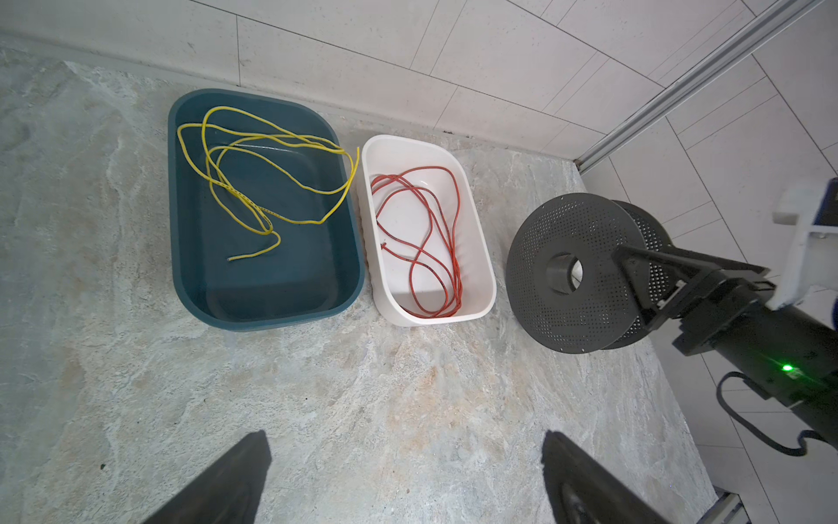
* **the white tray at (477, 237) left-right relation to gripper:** Right.
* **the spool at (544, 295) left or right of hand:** Right.
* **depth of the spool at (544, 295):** 16.6 in.
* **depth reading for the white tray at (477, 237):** 16.2 in.
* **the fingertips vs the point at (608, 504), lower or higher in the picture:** Higher.
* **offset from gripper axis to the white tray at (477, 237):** 4.2 in to the right, then 1.9 in down.
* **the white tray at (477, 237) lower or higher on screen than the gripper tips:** Higher.
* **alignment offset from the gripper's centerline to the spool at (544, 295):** 8.1 in to the right, then 4.8 in down.
